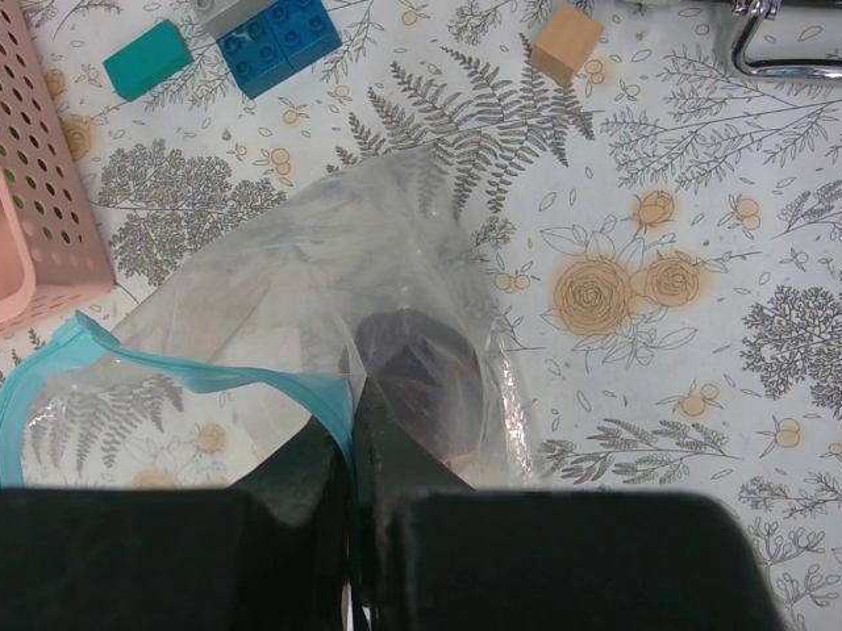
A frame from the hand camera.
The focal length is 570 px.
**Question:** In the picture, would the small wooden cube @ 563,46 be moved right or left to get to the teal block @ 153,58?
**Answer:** left

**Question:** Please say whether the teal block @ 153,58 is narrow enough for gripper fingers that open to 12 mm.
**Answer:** nope

